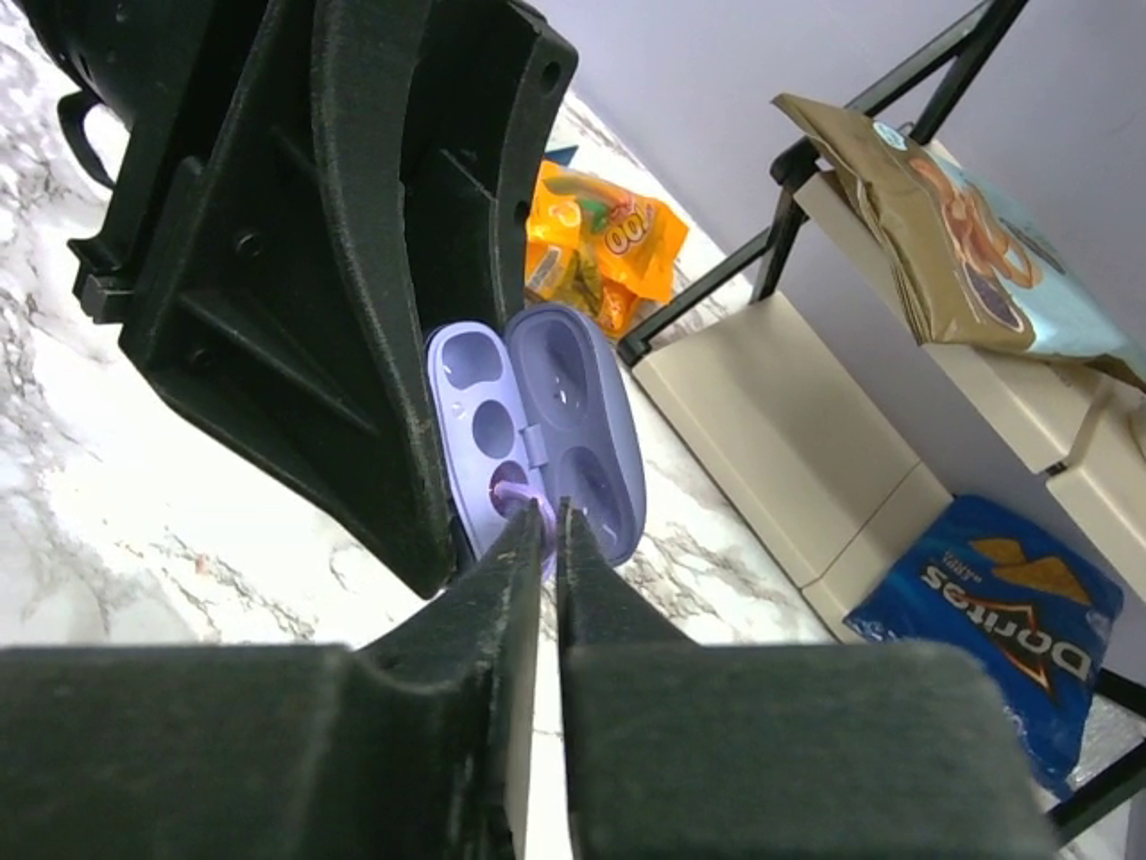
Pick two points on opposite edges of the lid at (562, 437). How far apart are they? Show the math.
Real size ≈ 4.3 cm
Edge pixels: (446, 461), (633, 423)
Size in pixels = √((633 − 446)² + (461 − 423)²) = 191 px
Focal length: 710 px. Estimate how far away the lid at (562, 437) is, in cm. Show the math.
Depth = focal length × real size / size in pixels = 710 × 4.3 / 191 = 16.0 cm
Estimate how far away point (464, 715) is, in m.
0.06
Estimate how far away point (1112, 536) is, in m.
0.40
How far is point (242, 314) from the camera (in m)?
0.14
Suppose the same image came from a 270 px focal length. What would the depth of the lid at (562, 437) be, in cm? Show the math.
Depth = focal length × real size / size in pixels = 270 × 4.3 / 191 = 6.1 cm
